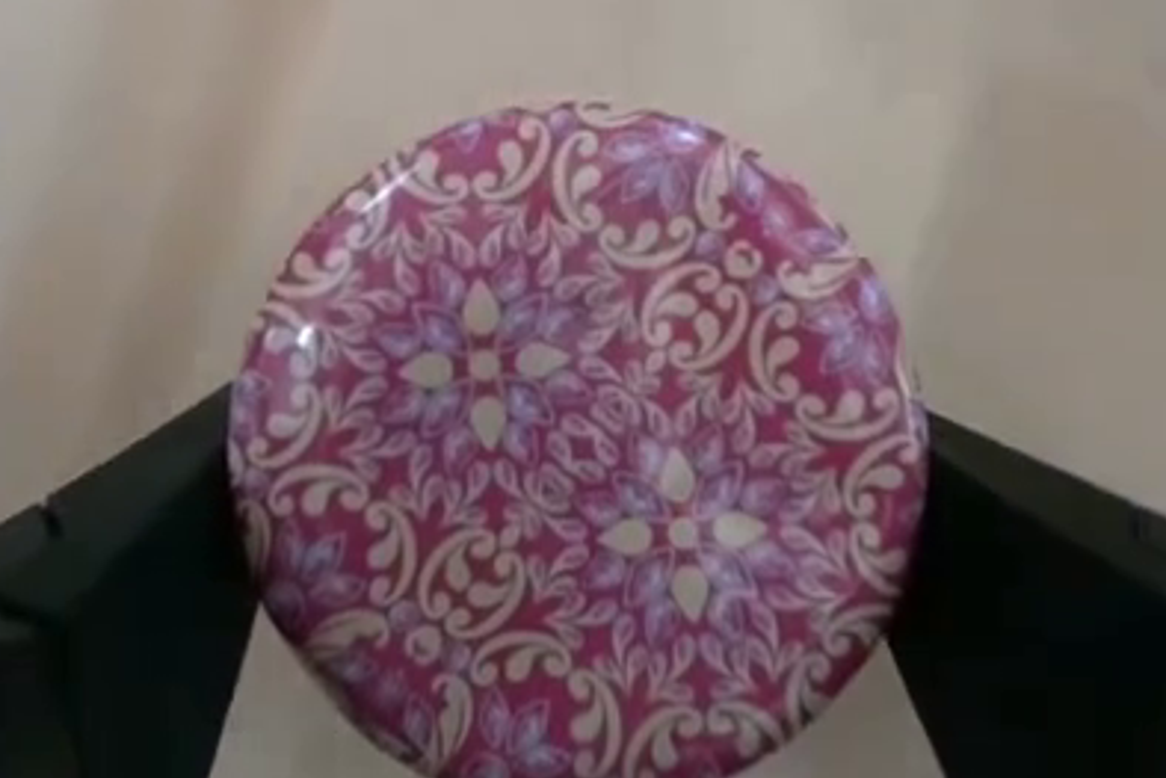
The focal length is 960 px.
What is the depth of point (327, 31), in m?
0.136
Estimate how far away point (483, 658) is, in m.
0.075
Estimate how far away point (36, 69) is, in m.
0.133
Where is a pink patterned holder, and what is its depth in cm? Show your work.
Pixel: (581, 421)
Endpoints: (232, 451), (921, 451)
Span in pixels = 921 - 232 = 689 px
Actual span ≈ 5.7 cm
Distance = focal length × actual span / span in pixels = 960 × 5.7 / 689 = 7.9 cm
